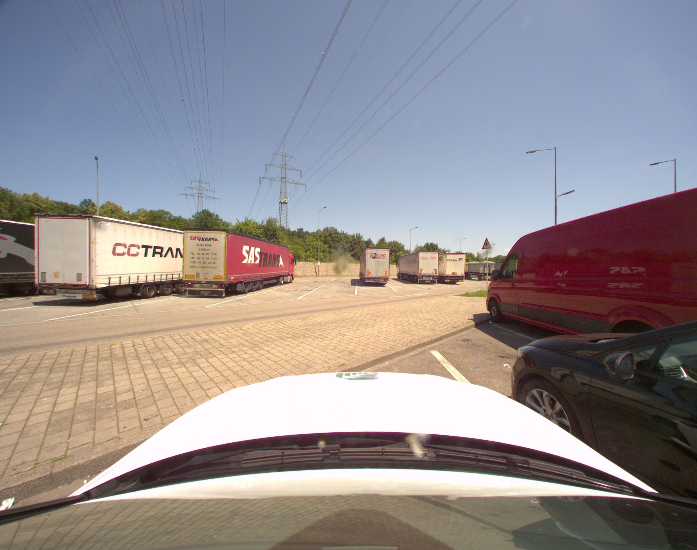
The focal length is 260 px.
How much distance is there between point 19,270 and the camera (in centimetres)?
1392

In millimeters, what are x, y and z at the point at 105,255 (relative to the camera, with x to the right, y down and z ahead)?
(-11372, -802, 11970)

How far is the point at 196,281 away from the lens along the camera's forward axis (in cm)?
1516

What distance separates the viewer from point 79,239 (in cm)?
1135

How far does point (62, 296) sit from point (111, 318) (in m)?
5.42

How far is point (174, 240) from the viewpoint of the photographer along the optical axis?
1646 cm

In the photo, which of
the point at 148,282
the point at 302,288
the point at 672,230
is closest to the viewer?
the point at 672,230

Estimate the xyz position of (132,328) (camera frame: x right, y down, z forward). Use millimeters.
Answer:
(-6179, 1525, 7285)

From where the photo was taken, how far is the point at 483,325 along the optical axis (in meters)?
7.58

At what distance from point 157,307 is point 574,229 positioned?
15204mm

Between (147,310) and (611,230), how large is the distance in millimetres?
14862

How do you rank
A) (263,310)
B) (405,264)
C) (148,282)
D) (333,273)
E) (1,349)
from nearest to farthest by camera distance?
1. (1,349)
2. (263,310)
3. (148,282)
4. (405,264)
5. (333,273)

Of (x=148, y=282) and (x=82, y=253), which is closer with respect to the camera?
(x=82, y=253)

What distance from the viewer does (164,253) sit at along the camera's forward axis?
1556 cm

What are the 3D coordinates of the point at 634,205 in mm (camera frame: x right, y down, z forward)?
(4123, -988, 3822)

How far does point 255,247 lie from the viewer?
1921 centimetres

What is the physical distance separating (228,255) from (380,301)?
927 centimetres

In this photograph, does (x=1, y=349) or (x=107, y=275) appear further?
(x=107, y=275)

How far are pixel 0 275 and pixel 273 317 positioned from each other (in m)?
15.6

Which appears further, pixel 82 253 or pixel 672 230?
pixel 82 253

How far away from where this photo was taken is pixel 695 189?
3111mm

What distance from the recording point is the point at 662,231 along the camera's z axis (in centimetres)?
339

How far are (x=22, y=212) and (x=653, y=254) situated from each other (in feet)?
392
